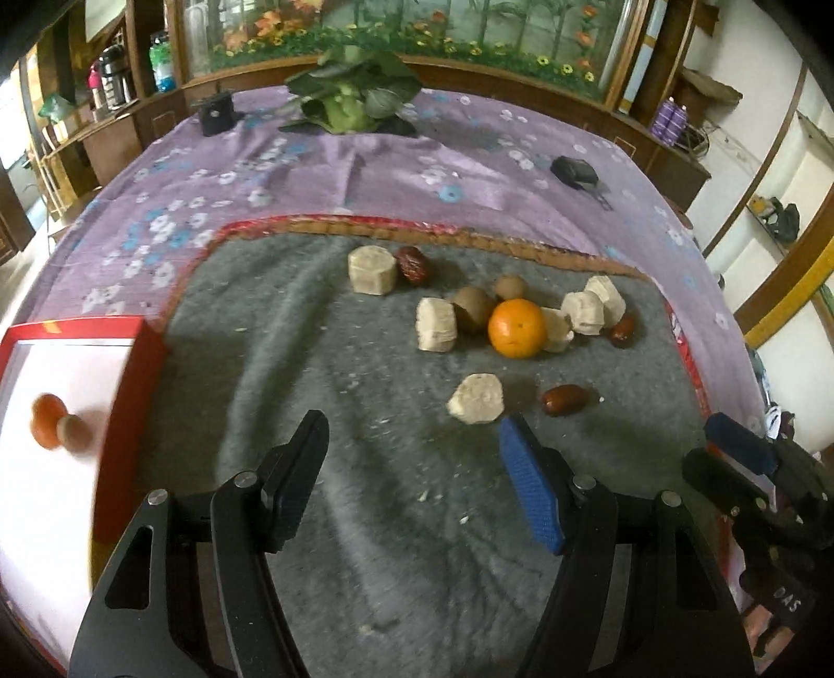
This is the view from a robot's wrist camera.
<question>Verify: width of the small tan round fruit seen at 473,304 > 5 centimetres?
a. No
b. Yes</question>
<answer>a</answer>
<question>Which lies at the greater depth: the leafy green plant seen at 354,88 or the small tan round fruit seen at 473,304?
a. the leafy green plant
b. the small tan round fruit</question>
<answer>a</answer>
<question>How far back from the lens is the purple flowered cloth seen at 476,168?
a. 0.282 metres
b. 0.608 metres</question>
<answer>a</answer>
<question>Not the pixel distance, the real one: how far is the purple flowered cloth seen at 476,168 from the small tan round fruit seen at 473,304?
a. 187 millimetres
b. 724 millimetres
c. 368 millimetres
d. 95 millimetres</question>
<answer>a</answer>
